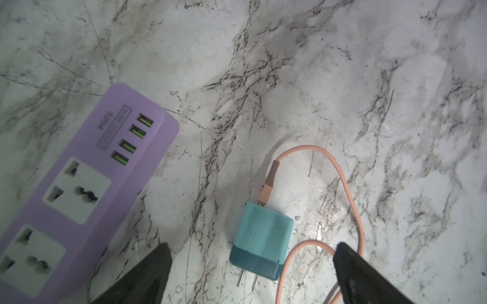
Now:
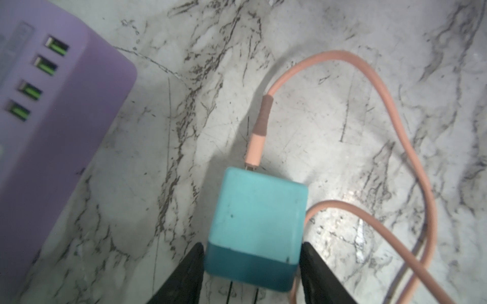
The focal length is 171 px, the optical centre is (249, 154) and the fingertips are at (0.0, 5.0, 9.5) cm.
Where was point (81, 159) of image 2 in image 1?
[141, 184]
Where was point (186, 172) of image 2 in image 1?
[210, 194]
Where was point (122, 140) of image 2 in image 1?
[168, 171]
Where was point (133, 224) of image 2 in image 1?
[174, 228]
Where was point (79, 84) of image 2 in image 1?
[155, 142]
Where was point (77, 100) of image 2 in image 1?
[152, 151]
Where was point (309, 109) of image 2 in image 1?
[290, 155]
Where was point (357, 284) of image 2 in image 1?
[317, 266]
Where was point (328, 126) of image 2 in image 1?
[301, 166]
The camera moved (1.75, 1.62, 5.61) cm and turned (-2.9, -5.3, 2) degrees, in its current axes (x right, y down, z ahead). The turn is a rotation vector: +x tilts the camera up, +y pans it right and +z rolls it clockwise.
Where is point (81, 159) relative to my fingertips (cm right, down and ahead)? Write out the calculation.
In image 1: (141, 184)
Lens distortion: small
Without the rotation = (141, 184) rotated by (2.9, 5.3, -2) degrees = (164, 177)
Parallax in x = 164 - 81 = 83 px
Pixels from centre = 164 - 249 = -85 px
Depth = (focal length * move right - pixels from centre * move ahead) / parallax = (171 * 1.75 - (-85) * 5.61) / 83 = (299.25 - (-476.85)) / 83 = 776.1 / 83 = 9.4 cm
Right of the camera = (x - centre x) * depth / focal length = (81 - 249) * 9.4 / 171 = -9.2 cm
Down from the camera = (y - centre y) * depth / focal length = (159 - 154) * 9.4 / 171 = 0.3 cm
From the fingertips = (right, down, depth) - fingertips = (-9.2, 0.3, 9.4) - (0.0, 5.0, 9.5) = (-9.2, -4.7, -0.1) cm
Between the fingers? no
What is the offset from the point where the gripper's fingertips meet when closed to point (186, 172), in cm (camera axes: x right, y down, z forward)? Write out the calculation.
In image 1: (210, 194)
Lens distortion: small
Without the rotation = (210, 194) rotated by (2.9, 5.3, -2) degrees = (228, 185)
Parallax in x = 228 - 186 = 42 px
Pixels from centre = 228 - 249 = -21 px
Depth = (focal length * move right - pixels from centre * move ahead) / parallax = (171 * 1.75 - (-21) * 5.61) / 42 = (299.25 - (-117.81)) / 42 = 417.06 / 42 = 9.9 cm
Right of the camera = (x - centre x) * depth / focal length = (186 - 249) * 9.9 / 171 = -3.6 cm
Down from the camera = (y - centre y) * depth / focal length = (172 - 154) * 9.9 / 171 = 1.0 cm
From the fingertips = (right, down, depth) - fingertips = (-3.6, 1.0, 9.9) - (0.0, 5.0, 9.5) = (-3.6, -4.0, 0.4) cm
Between the fingers? no
